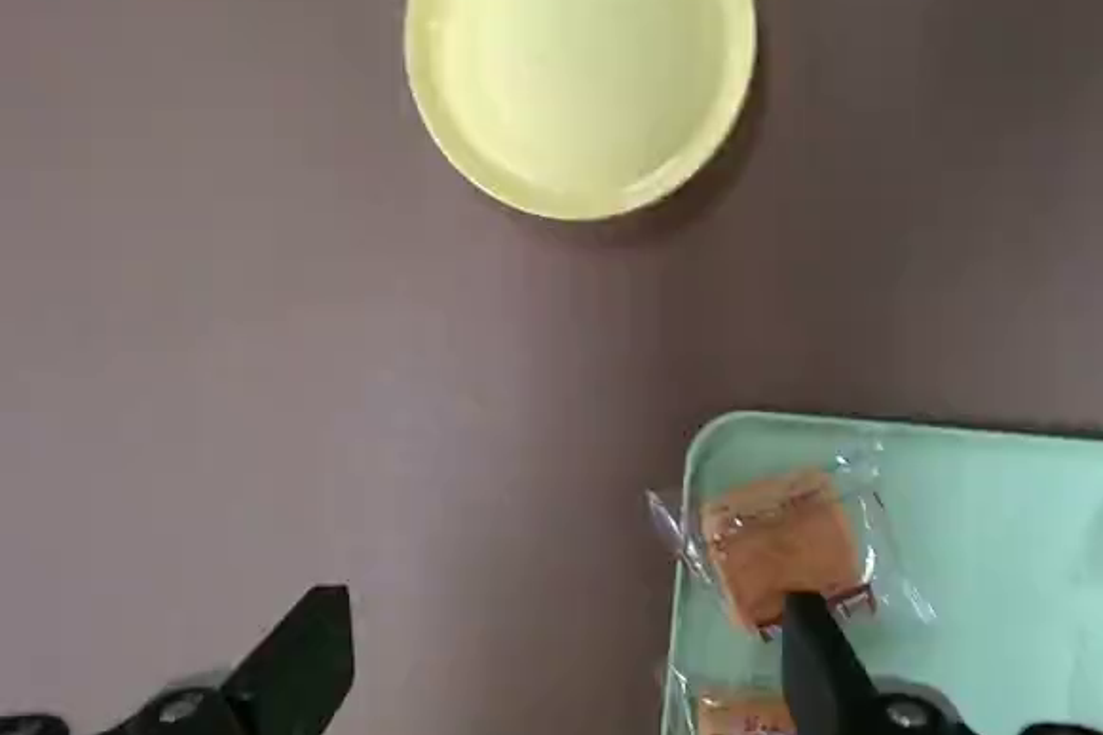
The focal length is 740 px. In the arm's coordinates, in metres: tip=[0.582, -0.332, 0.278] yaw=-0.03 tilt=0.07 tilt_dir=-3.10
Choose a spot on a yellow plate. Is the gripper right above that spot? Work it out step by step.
Yellow plate: pixel (579, 27)
Going straight down, the gripper lands at: (638, 385)
Gap right in the picture ≈ -0.033 m
Gap up in the picture ≈ 0.199 m
Picture right, in the arm's axes = (cos(yaw), sin(yaw)) = (cos(-0.03), sin(-0.03)) = (1.000, -0.030)
Picture up, in the arm's axes = (-sin(yaw), cos(yaw)) = (0.030, 1.000)
Move = gap right × picture right + gap up × picture up = -0.033 × (1.000, -0.030) + 0.199 × (0.030, 1.000) = (-0.027, 0.200) m
New position = tip + move = (0.582, -0.332) + (-0.027, 0.200) = (0.555, -0.132) m
Distance to move = √((-0.027)² + 0.200²) = 0.202 m
Lined up (within 0.02 m)? 0.202 ≥ 0.02, so no
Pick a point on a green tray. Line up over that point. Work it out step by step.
Green tray: pixel (1028, 536)
Going straight down, the gripper lands at: (638, 385)
Gap right in the picture ≈ 0.223 m
Gap up in the picture ≈ -0.084 m
Picture right, in the arm's axes = (cos(yaw), sin(yaw)) = (cos(-0.03), sin(-0.03)) = (1.000, -0.030)
Picture up, in the arm's axes = (-sin(yaw), cos(yaw)) = (0.030, 1.000)
Move = gap right × picture right + gap up × picture up = 0.223 × (1.000, -0.030) + (-0.084) × (0.030, 1.000) = (0.220, -0.091) m
New position = tip + move = (0.582, -0.332) + (0.220, -0.091) = (0.802, -0.423) m
Distance to move = √(0.220² + (-0.091)²) = 0.238 m
Lined up already (within 0.02 m)? 0.238 ≥ 0.02, so no
